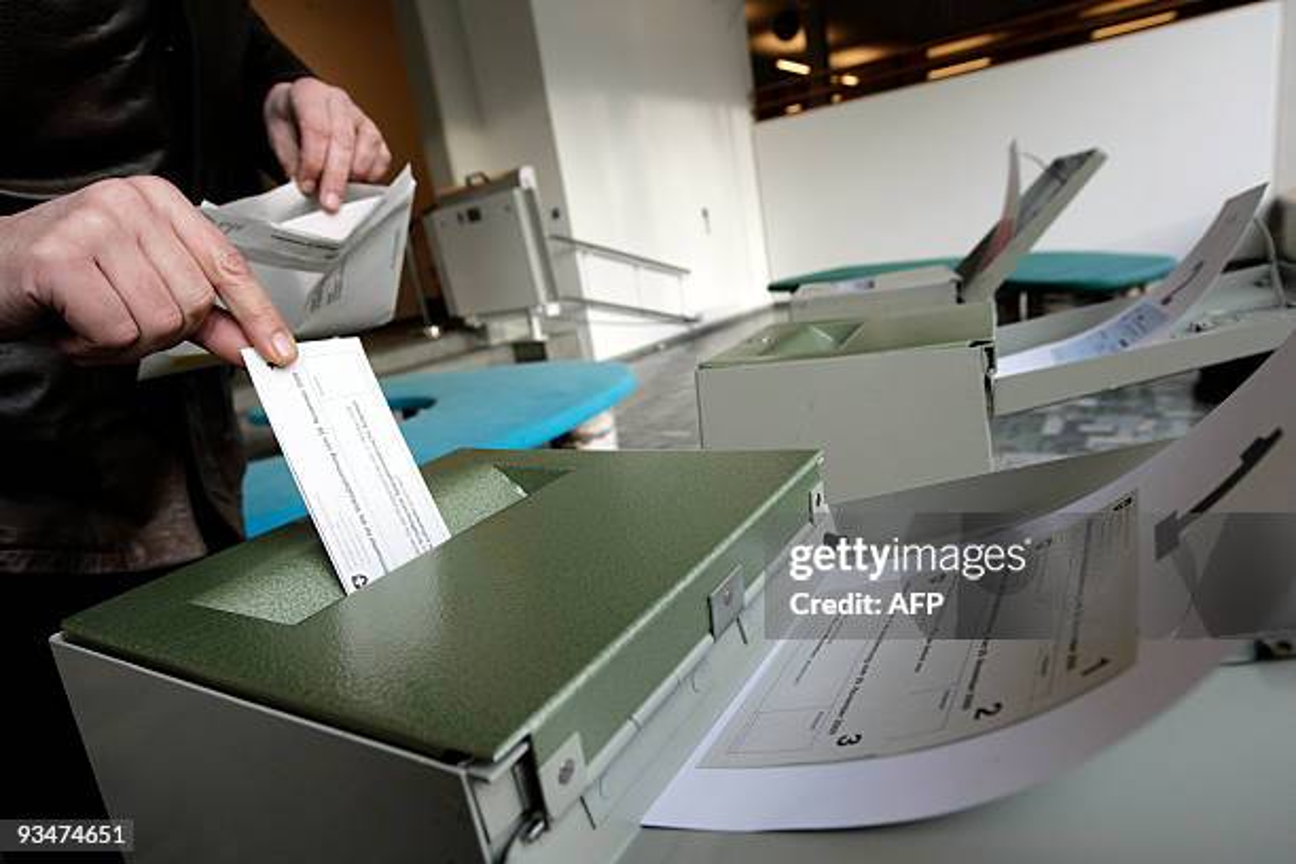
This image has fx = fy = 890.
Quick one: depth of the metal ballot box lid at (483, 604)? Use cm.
43.2
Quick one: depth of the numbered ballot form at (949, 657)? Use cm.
45.0
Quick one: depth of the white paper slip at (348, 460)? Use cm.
57.9
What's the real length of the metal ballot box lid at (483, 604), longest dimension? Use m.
0.363
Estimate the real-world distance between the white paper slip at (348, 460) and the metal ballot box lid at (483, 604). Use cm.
19.8
